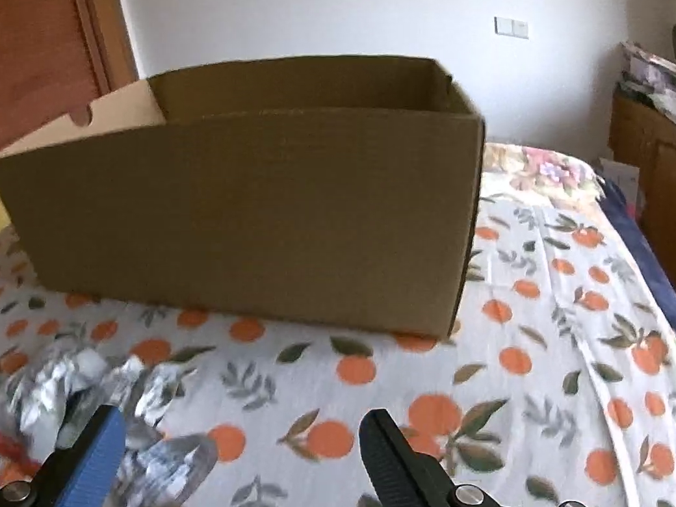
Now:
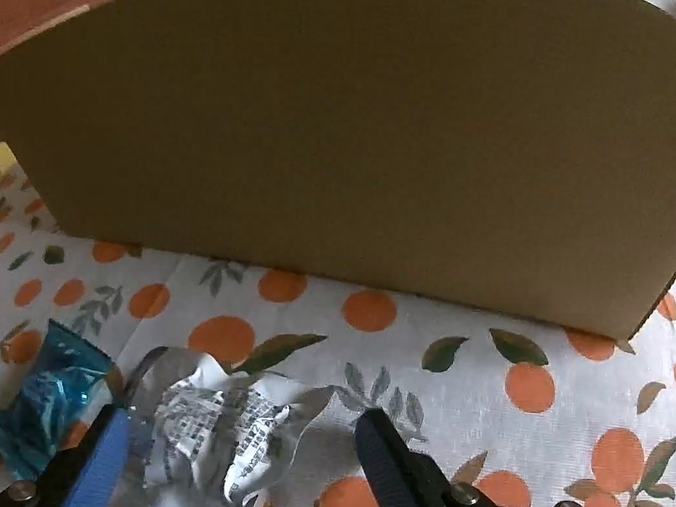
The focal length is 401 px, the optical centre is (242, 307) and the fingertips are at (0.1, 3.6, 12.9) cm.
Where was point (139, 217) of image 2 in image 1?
[100, 277]
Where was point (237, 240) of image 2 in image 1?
[165, 290]
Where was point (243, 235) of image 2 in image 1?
[169, 286]
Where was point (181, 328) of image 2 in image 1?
[125, 346]
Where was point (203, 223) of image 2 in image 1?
[141, 278]
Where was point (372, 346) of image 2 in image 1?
[246, 350]
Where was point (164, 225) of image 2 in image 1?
[117, 281]
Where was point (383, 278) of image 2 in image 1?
[259, 309]
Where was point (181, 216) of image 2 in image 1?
[127, 274]
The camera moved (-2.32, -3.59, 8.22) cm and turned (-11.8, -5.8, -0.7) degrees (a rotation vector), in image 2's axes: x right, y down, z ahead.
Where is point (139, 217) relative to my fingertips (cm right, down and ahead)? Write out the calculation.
In image 1: (100, 277)
Lens distortion: too large to triangulate
Depth by eye ≈ 18.4 cm
Right of the camera ≈ -4.9 cm
Down from the camera ≈ -4.3 cm
Offset = (right, down, depth) − fingertips = (-4.9, -4.3, 18.4) − (0.1, 3.6, 12.9) = (-5.0, -7.9, 5.5) cm
Between the fingers? no
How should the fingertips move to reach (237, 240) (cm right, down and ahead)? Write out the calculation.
In image 1: (165, 290)
Lens distortion: small
Without the rotation = (165, 290) rotated by (11.8, 5.8, 0.7) degrees = (206, 205)
Disparity in y = 205 − 240 = -35 px
Pixels from centre = 205 − 307 = -102 px
Depth = (focal length × move down − pixels from centre × move ahead) / disparity = (401 × (-3.59) − (-102) × 8.22) / (-35) = (-1439.59 − (-838.44)) / (-35) = -601.15 / (-35) = 17.2 cm
Right of the camera = (x − centre x) × depth / focal length = (237 − 242) × 17.2 / 401 = -0.2 cm
Down from the camera = (y − centre y) × depth / focal length = (240 − 307) × 17.2 / 401 = -2.9 cm
Offset = (right, down, depth) − fingertips = (-0.2, -2.9, 17.2) − (0.1, 3.6, 12.9) = (-0.3, -6.5, 4.3) cm
Between the fingers? no
